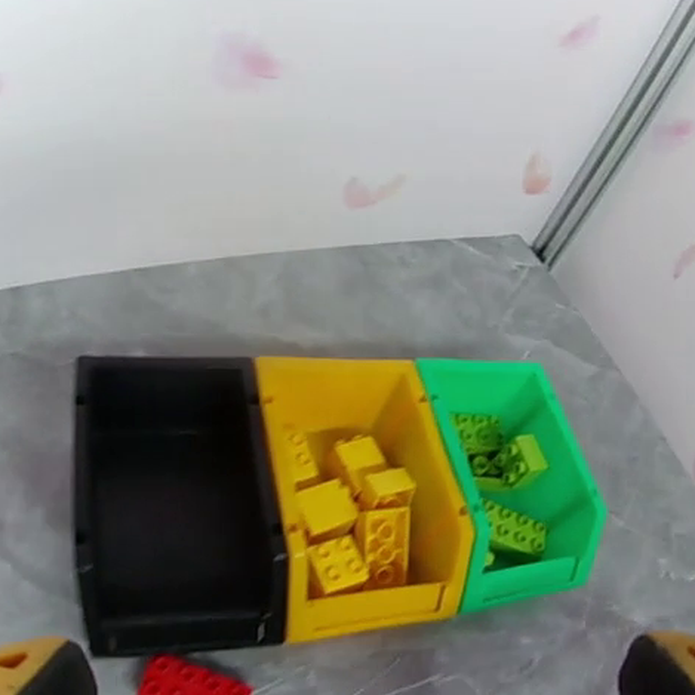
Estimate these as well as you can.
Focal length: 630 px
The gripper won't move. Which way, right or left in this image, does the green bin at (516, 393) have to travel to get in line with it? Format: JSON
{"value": "left"}
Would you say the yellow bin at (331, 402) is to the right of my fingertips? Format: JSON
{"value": false}
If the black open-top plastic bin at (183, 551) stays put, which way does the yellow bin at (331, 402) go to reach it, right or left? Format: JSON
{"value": "left"}
